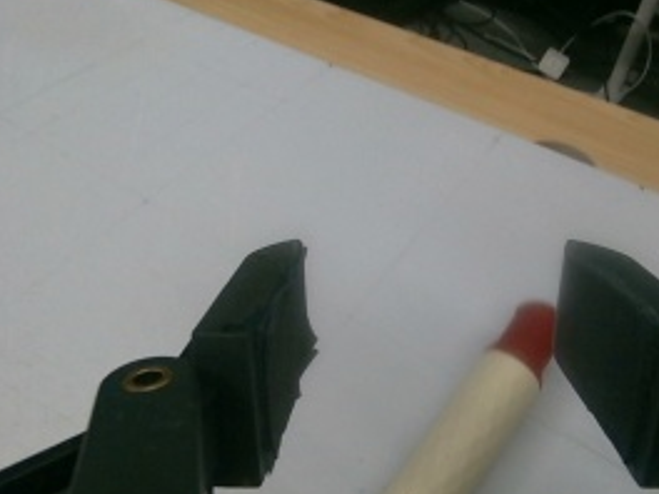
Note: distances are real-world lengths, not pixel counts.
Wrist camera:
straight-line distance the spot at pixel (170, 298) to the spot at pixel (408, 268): 10.2 cm
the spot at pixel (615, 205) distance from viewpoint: 26.1 cm
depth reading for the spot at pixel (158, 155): 29.7 cm
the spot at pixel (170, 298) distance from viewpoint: 23.5 cm
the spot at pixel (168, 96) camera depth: 33.4 cm
